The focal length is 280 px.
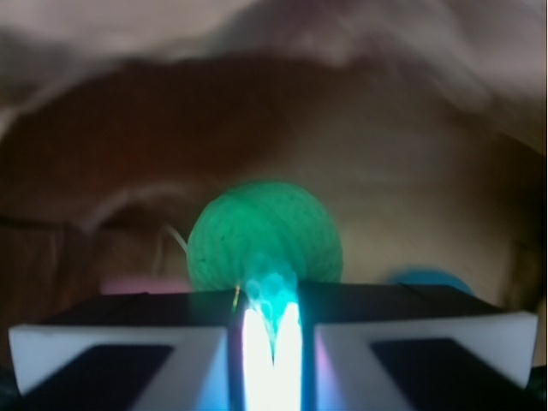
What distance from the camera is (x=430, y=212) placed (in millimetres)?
129

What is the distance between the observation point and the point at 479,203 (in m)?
0.126

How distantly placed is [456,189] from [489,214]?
0.067 ft

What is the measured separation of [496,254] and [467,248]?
14 mm

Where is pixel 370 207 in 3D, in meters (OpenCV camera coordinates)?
(0.051, -0.001, 0.131)

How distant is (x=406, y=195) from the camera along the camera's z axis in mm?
129

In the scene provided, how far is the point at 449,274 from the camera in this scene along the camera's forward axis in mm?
124

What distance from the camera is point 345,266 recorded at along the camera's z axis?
0.129 meters

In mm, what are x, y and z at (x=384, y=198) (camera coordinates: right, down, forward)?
(58, -5, 130)

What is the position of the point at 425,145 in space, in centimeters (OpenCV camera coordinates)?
(7.5, -2.9, 12.5)

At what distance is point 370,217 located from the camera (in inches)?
5.17

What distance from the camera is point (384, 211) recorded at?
0.131 meters

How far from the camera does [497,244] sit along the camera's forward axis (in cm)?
12.5

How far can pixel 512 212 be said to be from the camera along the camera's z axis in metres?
0.124

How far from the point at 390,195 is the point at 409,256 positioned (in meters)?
0.029
